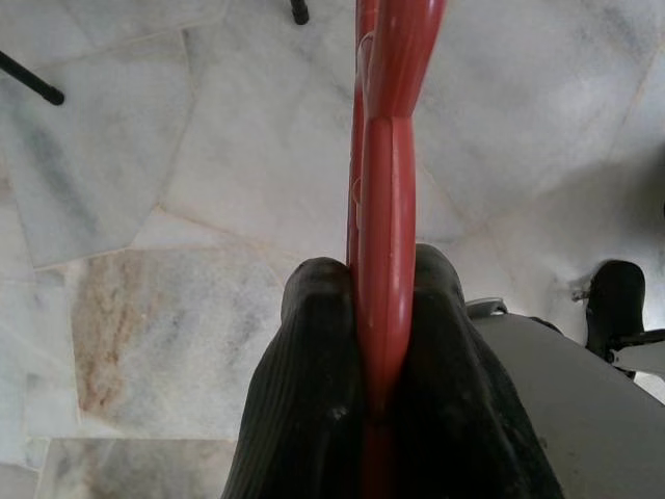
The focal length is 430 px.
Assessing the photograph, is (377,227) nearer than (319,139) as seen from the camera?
Yes

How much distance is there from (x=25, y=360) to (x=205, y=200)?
42.5 cm

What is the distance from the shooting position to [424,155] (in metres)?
0.632

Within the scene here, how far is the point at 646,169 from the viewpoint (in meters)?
0.609

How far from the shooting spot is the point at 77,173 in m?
0.688

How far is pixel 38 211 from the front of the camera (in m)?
0.698

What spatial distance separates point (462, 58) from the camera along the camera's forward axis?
620mm

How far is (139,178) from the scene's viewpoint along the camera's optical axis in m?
0.679

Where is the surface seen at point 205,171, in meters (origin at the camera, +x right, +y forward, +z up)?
(-0.211, 0.669, 0.124)

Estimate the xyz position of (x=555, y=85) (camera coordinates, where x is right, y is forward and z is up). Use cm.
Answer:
(31.7, 61.3, 23.9)

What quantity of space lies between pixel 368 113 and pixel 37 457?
3.056 feet

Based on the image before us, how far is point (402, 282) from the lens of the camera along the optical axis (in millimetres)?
62

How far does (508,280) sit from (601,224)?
0.156 m

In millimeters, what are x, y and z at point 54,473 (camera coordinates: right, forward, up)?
(-493, 728, -389)

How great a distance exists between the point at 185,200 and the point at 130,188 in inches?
3.76

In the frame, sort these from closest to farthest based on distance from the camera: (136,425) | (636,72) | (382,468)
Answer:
(382,468) < (636,72) < (136,425)

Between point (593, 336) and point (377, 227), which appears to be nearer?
point (377, 227)

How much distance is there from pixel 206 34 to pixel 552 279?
0.648 metres

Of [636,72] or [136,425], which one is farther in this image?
[136,425]

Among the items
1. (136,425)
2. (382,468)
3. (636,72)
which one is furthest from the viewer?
(136,425)

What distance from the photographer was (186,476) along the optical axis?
70.4 centimetres

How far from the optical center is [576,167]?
2.024 feet

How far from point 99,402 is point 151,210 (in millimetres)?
341
